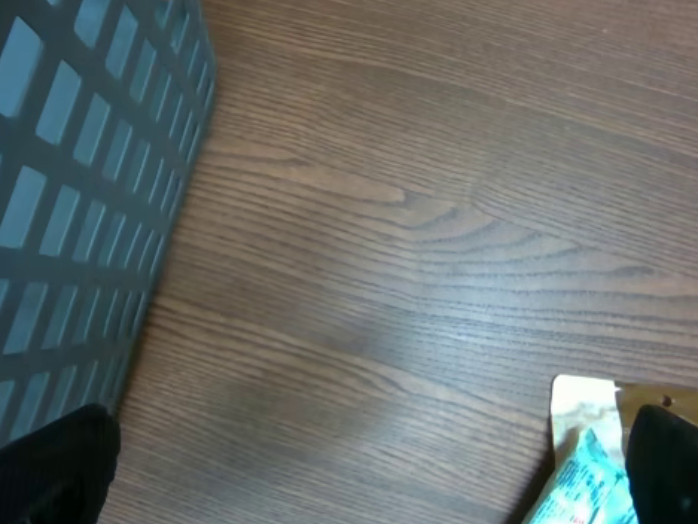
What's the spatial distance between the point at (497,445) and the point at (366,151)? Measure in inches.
around 9.0 in
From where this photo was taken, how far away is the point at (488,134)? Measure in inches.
around 14.1 in
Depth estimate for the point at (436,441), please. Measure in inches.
around 13.0 in
